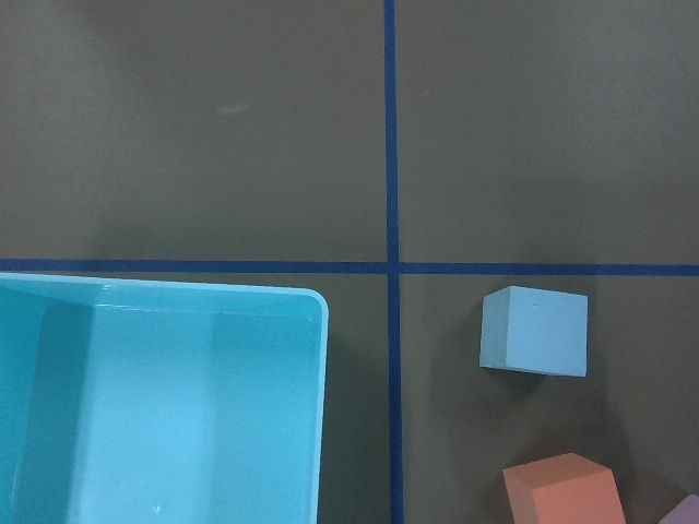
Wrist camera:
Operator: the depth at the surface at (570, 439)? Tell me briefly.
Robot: From the viewpoint of this photo, the surface at (570, 439) is 0.421 metres away.
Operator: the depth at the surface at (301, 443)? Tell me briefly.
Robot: From the viewpoint of this photo, the surface at (301, 443) is 0.407 metres away.
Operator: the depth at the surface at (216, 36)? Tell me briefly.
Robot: From the viewpoint of this photo, the surface at (216, 36) is 0.463 metres away.
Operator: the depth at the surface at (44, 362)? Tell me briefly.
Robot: From the viewpoint of this photo, the surface at (44, 362) is 0.407 metres away.
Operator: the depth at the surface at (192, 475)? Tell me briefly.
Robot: From the viewpoint of this photo, the surface at (192, 475) is 0.399 metres away.
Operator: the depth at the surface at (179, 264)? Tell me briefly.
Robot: From the viewpoint of this photo, the surface at (179, 264) is 0.428 metres away.
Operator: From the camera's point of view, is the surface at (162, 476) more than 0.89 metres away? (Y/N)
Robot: N
